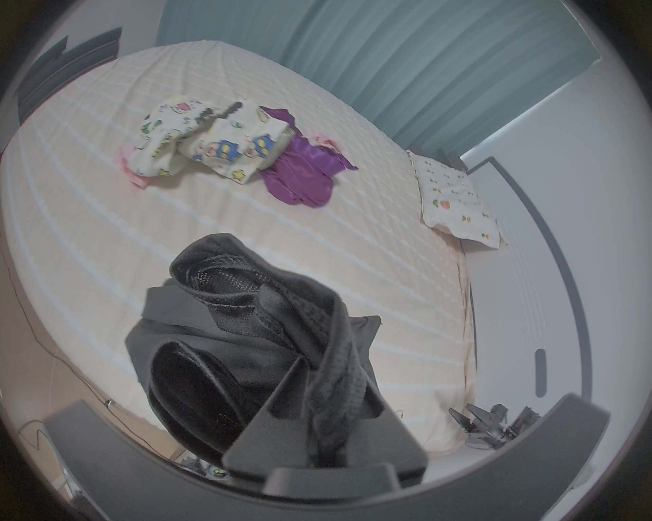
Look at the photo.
(1) Does the camera see point (434, 126) from a shorter distance than point (404, 230)?
A. Yes
B. No
Solution: B.
(2) Does the camera see point (268, 131) from a shorter distance than point (340, 131)?
A. No
B. Yes
Solution: B.
(3) Does the camera see point (410, 218) from a shorter distance than point (362, 226)?
A. No
B. Yes
Solution: A.
(4) Quick check: how far is point (404, 230) from point (434, 126)?
A. 191.7 centimeters
B. 125.0 centimeters
Solution: B.
(5) Range to point (441, 307)?
A. 77.7 centimeters
B. 49.6 centimeters
Solution: B.
